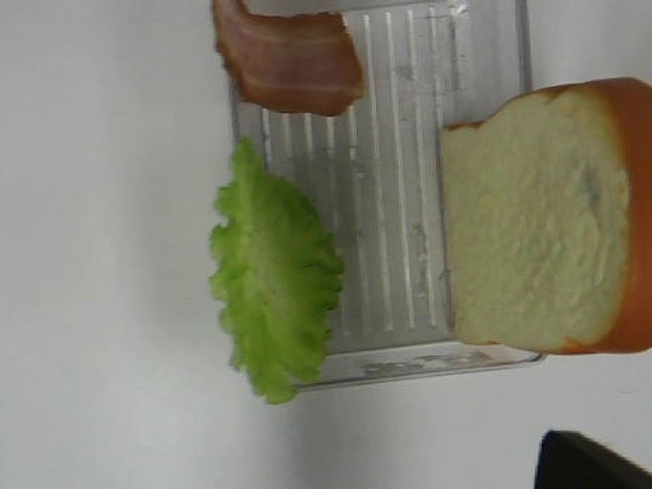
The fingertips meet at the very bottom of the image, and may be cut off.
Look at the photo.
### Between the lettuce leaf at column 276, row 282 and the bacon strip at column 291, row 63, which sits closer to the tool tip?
That's the lettuce leaf.

